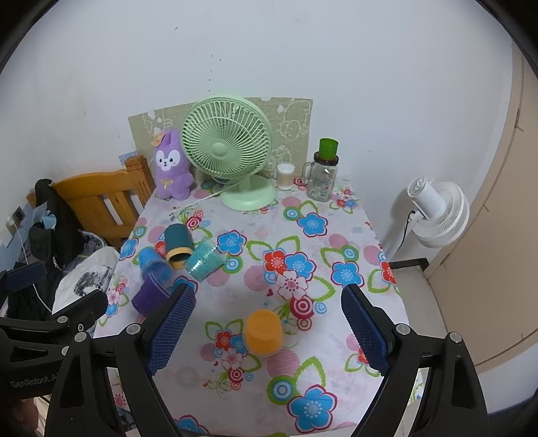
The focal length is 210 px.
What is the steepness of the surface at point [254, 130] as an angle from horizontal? 80 deg
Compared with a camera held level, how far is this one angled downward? 43 deg
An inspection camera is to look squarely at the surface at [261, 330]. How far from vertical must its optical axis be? 1 deg
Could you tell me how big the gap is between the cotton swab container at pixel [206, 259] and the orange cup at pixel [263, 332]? 15.1 cm
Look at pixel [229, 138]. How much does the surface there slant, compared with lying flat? 87 deg
